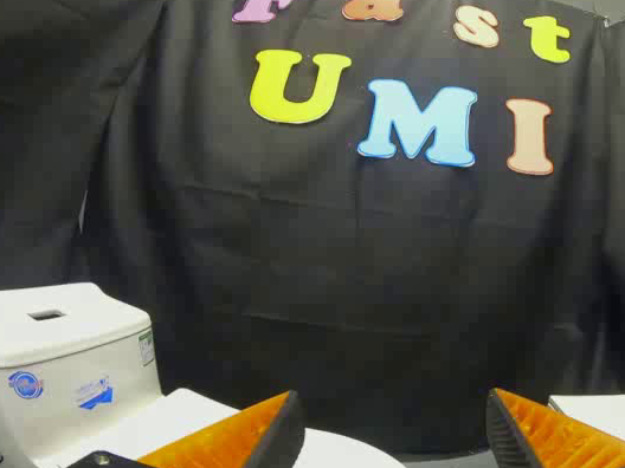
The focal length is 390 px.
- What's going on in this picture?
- A gripper with two orange-and-black fingers is in front of a white toilet, with a black cloth behind it decorated with colorful letters.
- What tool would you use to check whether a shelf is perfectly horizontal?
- A spirit level
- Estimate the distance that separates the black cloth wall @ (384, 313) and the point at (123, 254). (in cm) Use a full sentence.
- In the real scene, the black cloth wall @ (384, 313) and the point at (123, 254) are separated by 86.3 centimeters, point to point.
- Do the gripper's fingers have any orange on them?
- Yes, both fingers have orange on them.
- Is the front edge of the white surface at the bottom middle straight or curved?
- Curved
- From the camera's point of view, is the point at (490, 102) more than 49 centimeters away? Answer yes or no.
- Yes.
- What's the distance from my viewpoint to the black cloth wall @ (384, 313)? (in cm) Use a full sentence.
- The black cloth wall @ (384, 313) lies at roughly 112.3 centimeters from the camera.
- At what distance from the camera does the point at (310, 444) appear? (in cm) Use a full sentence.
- The point at (310, 444) lies at roughly 52.9 centimeters from the camera.
